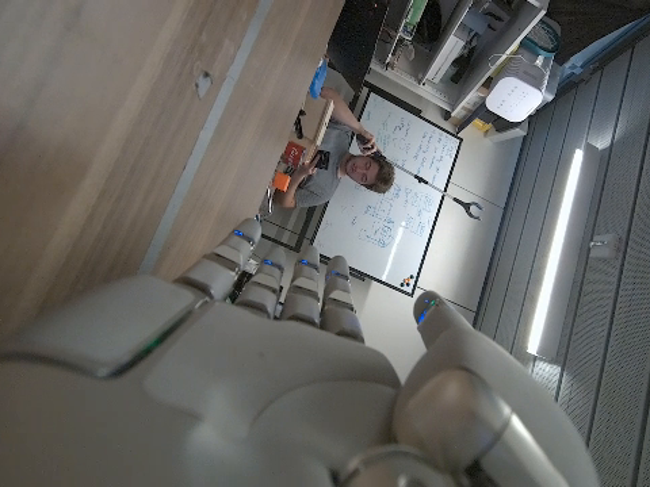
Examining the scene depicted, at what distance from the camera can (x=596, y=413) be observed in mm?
1236

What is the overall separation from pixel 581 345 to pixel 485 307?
0.851 m

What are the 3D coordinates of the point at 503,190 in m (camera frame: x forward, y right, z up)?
(2.504, 1.592, 0.441)

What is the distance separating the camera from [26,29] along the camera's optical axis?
10.2 centimetres

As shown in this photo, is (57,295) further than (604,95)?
No

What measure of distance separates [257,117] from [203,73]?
0.134 m

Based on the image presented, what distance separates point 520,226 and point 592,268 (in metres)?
0.757

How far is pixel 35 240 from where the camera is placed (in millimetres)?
133

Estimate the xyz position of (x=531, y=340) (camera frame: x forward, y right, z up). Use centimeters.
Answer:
(158.5, 119.4, -51.7)

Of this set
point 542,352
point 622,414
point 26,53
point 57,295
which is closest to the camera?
point 26,53

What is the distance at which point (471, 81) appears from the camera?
2.105 meters

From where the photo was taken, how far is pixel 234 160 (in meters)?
0.314

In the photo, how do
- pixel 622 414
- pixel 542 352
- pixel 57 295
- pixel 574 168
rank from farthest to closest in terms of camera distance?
pixel 574 168
pixel 542 352
pixel 622 414
pixel 57 295

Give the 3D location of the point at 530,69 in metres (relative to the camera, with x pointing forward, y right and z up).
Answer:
(1.746, 1.282, 1.002)

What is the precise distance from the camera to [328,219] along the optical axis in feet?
6.774

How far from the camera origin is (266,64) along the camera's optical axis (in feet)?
0.970

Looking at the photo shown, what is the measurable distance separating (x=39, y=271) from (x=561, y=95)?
10.417 ft

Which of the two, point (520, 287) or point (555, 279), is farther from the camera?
point (520, 287)

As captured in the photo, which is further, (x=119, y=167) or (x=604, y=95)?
(x=604, y=95)

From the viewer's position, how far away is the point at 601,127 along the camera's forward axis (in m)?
1.765

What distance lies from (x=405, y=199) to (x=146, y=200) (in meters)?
2.088

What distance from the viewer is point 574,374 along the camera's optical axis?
54.96 inches

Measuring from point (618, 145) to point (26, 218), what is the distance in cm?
243.2
